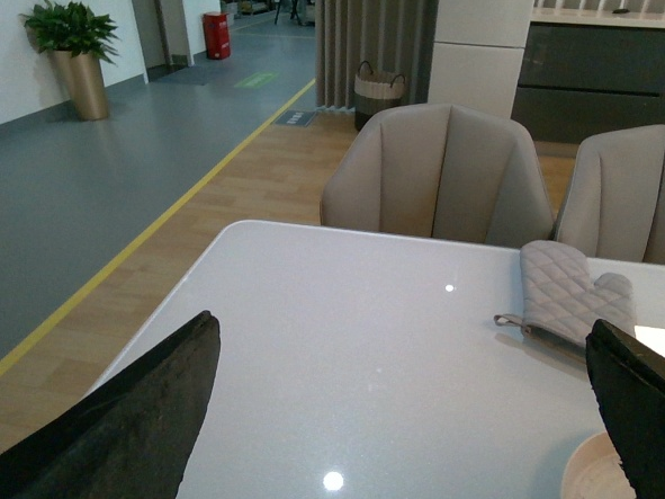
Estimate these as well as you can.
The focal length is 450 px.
In this wrist-cam shot, is the plate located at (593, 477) on the left or the right side of the fingers? -> right
Tell me how far into the scene the plate sits, measured from the camera. (in centimetres) Roughly is fine. Just the number. -> 42
Per the end effector's camera, does it need to go up or down to point at the plate? -> down
